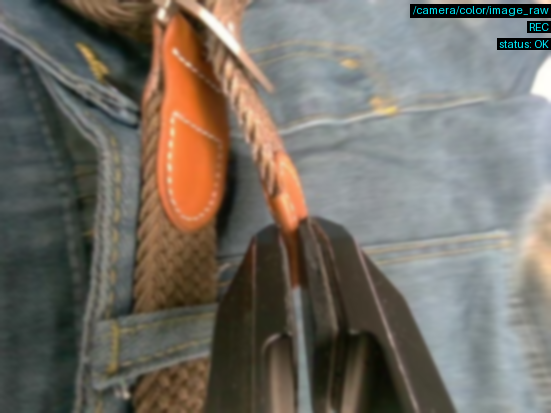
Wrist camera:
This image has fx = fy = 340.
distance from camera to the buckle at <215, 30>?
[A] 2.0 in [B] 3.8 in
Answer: [B]
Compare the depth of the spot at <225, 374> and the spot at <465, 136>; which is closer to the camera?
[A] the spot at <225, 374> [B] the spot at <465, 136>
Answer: [A]
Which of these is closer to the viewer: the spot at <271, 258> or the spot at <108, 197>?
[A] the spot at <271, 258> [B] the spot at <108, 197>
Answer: [A]
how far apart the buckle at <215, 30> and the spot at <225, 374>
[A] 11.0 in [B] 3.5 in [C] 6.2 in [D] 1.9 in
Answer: [B]
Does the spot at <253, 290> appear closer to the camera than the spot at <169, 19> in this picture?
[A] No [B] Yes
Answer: [B]
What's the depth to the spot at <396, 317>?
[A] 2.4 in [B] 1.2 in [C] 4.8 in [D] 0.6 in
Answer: [A]
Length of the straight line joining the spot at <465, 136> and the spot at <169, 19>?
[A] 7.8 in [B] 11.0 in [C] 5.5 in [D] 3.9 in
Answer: [A]
